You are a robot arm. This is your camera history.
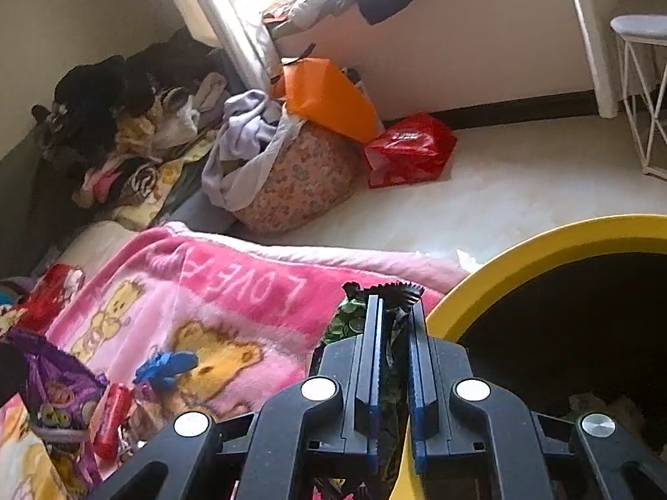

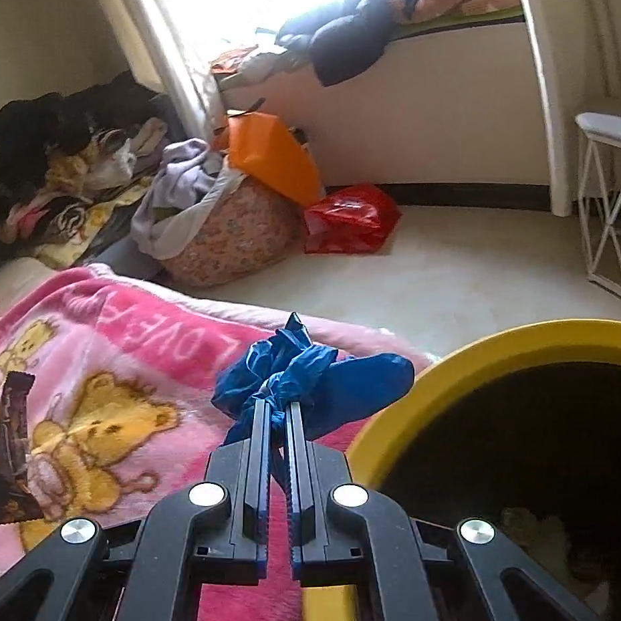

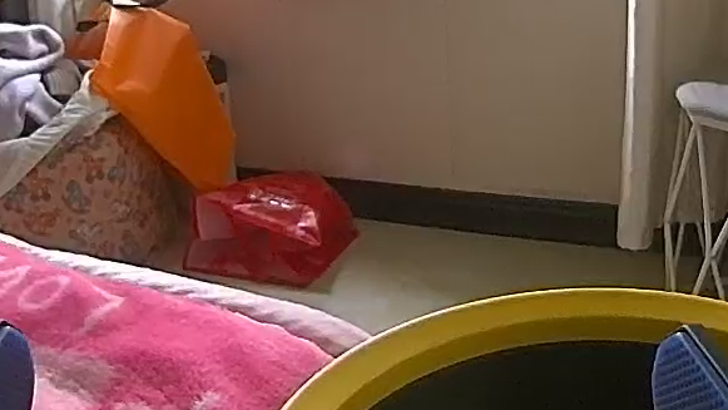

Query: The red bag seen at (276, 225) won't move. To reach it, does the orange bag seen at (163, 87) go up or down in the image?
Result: down
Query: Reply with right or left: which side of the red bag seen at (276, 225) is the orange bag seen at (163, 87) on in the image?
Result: left
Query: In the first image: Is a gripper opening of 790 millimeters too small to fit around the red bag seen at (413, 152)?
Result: no
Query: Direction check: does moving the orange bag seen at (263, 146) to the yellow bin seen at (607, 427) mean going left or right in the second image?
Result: right
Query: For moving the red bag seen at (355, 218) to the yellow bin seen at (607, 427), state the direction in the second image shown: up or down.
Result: down
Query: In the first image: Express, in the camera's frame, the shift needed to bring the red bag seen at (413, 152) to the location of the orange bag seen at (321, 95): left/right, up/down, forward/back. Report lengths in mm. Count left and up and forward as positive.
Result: [343, 220, -4]
